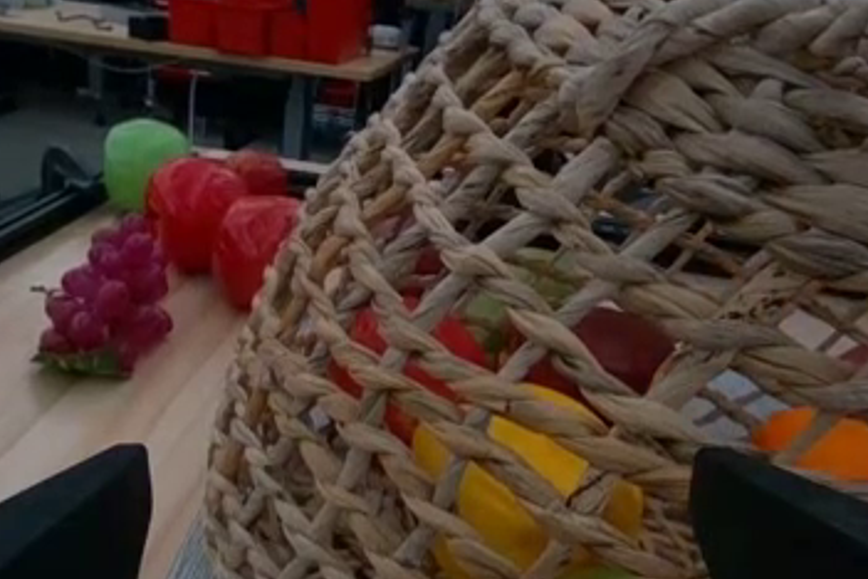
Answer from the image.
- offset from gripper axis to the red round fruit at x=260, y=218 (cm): left 7.9, down 4.5
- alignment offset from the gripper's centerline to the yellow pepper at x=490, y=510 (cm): right 1.9, down 4.2
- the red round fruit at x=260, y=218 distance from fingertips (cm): 44.3
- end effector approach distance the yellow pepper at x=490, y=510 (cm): 6.3
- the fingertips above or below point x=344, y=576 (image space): above
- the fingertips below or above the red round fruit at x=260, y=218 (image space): below
